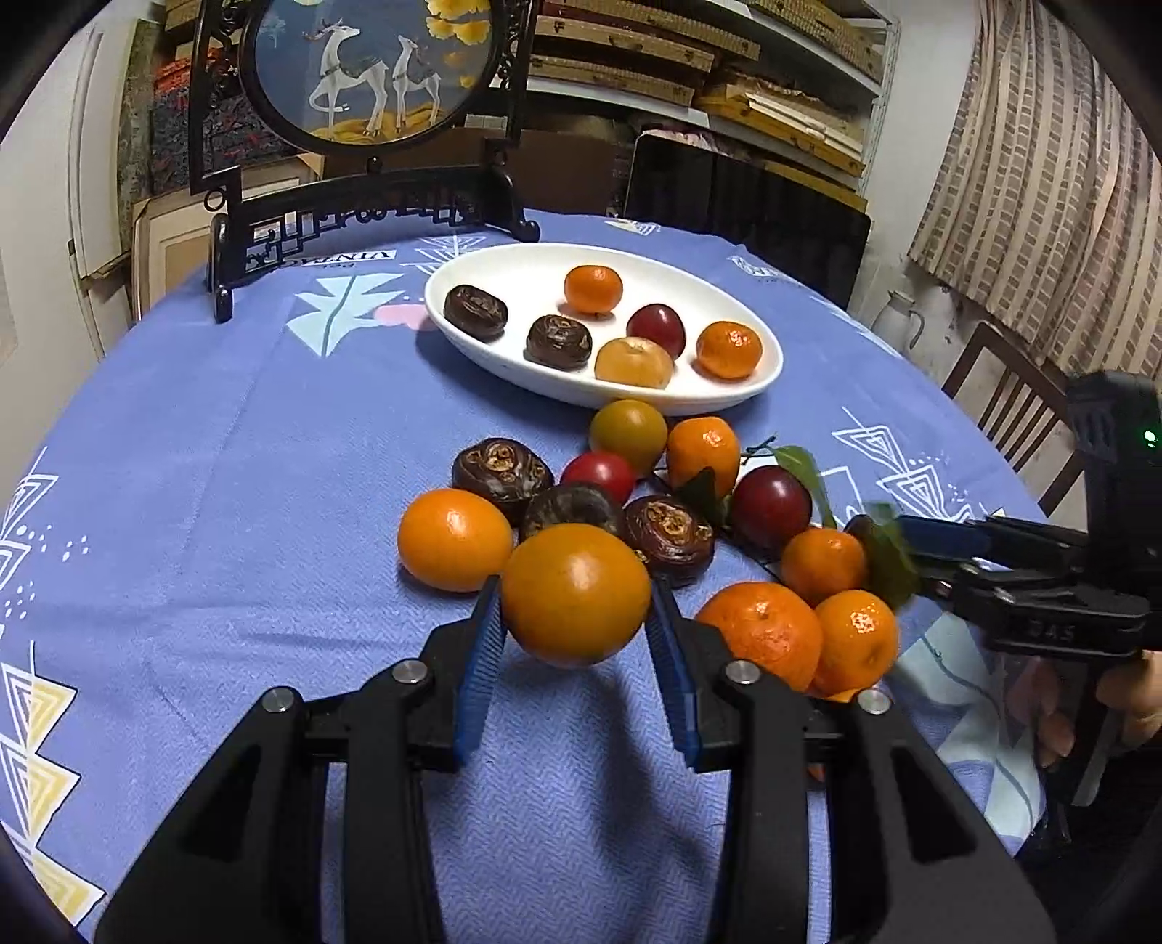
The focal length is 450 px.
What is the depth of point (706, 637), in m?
0.091
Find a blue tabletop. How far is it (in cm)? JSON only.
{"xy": [217, 473], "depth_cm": 17.0}
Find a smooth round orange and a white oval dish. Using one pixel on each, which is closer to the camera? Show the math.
Smooth round orange: pixel (574, 595), depth ≈ 9.8 cm
White oval dish: pixel (508, 276), depth ≈ 34.9 cm
Comparison: 9.8 < 34.9
Closer to the camera: smooth round orange
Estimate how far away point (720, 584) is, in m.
0.179
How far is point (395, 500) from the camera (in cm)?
18.2
